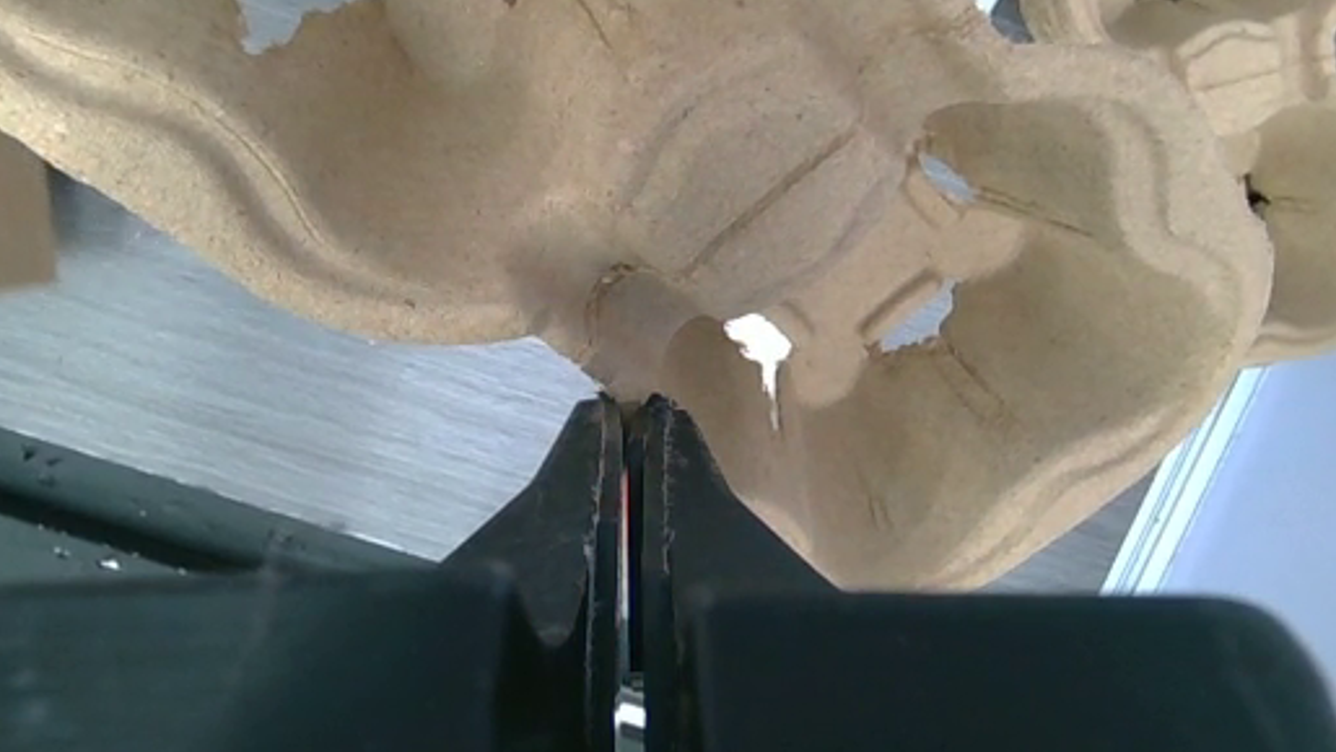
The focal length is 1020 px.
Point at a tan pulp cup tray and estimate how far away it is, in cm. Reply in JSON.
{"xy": [623, 162], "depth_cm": 12.6}
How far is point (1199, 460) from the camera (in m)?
0.466
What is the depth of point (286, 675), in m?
0.033
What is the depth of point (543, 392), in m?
0.454
